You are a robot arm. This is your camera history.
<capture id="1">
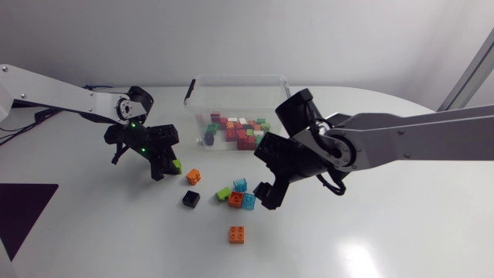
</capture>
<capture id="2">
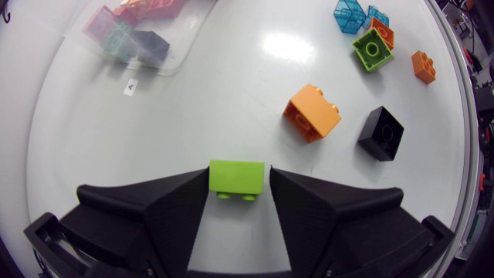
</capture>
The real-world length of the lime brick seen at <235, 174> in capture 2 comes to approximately 0.03 m.
